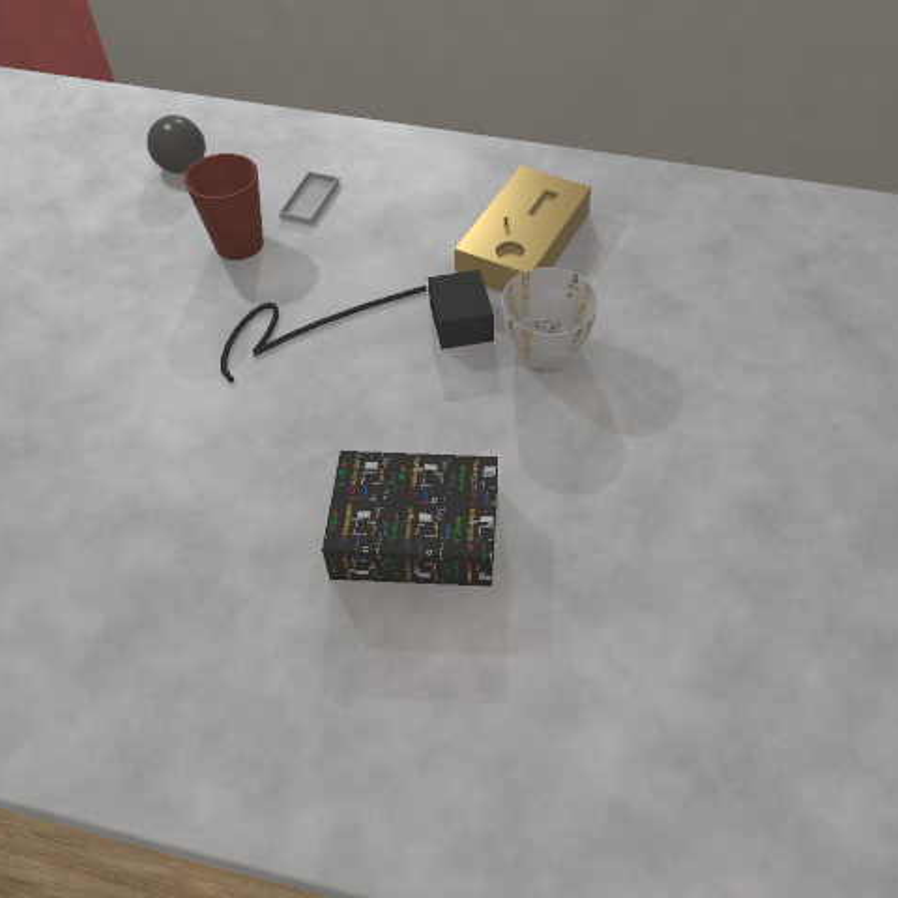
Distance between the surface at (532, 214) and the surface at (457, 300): 16.4cm
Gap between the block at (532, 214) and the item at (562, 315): 3.0cm
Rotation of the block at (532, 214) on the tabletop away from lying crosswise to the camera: 62 degrees
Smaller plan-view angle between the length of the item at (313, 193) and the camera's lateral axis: 71 degrees
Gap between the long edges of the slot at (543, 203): 1.7cm
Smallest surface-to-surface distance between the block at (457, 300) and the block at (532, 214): 1.8cm
